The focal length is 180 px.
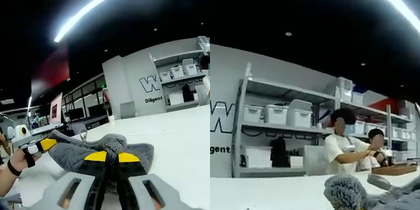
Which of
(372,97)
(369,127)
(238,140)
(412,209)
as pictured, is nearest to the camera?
(412,209)

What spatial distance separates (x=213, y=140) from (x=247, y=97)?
830 mm

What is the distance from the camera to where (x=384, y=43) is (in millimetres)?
2795

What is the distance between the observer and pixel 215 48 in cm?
251.1

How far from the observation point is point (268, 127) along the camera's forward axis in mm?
2143

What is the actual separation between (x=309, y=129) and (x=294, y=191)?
1.754m

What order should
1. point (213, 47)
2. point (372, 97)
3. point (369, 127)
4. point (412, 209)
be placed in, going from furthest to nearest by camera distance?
point (372, 97), point (369, 127), point (213, 47), point (412, 209)

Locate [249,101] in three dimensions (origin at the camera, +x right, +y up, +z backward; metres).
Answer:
(-1.012, 0.071, -2.604)

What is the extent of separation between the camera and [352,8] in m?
2.133

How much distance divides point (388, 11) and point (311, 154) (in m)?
2.175

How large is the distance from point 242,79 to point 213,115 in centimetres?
73.8

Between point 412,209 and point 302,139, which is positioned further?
point 302,139

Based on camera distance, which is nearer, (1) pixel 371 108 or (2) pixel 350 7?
(2) pixel 350 7

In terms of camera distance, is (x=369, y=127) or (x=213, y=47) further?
(x=369, y=127)

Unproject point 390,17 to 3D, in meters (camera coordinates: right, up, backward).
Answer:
(1.023, 1.339, -2.199)

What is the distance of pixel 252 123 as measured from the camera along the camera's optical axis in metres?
2.088

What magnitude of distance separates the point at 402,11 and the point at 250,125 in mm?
2285

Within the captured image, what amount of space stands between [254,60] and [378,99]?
3.306 meters

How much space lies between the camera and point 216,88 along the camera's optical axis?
2.430 metres

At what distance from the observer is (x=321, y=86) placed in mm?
3563

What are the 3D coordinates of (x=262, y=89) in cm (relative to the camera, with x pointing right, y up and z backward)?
(-76.1, 23.8, -250.2)

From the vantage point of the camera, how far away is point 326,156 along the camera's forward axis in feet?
5.098

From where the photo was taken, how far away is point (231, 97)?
100.45 inches
